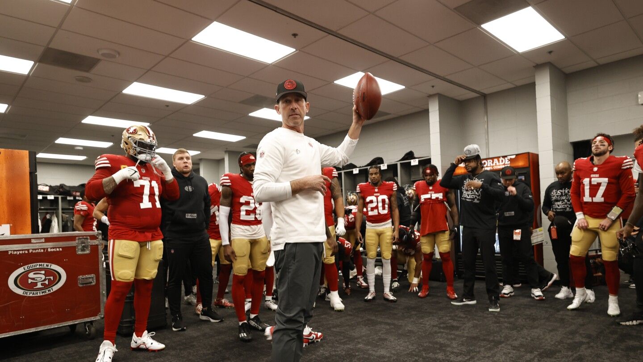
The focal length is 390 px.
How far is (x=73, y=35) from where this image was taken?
16.1 feet

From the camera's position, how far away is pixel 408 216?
6266 mm

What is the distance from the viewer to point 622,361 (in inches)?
101

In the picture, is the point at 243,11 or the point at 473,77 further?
the point at 473,77

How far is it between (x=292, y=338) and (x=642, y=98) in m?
7.16

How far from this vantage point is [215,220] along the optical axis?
4.79m

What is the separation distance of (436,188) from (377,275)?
242 cm

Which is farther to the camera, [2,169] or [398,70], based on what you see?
[398,70]

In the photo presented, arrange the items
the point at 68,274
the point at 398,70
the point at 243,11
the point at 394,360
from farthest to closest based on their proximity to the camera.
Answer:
the point at 398,70 → the point at 243,11 → the point at 68,274 → the point at 394,360

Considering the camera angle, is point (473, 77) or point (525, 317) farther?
point (473, 77)

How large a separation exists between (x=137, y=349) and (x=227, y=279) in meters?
1.27

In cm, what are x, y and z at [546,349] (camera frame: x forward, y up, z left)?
(282, -122, -163)

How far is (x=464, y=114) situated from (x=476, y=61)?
2.41 m

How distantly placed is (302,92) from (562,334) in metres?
2.94

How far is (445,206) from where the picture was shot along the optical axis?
500cm

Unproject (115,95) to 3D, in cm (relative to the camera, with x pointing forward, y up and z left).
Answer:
(722, 157, 381)

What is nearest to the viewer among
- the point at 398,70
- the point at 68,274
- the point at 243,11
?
the point at 68,274

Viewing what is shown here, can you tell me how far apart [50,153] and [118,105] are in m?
6.05

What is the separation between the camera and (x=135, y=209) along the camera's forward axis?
9.27 ft

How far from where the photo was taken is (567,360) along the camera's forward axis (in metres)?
2.60

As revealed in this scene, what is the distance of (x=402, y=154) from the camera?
31.8 ft

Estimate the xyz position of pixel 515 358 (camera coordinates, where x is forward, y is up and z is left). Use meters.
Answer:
(2.66, -1.21, -1.33)

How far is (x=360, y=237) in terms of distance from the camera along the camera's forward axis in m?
5.13
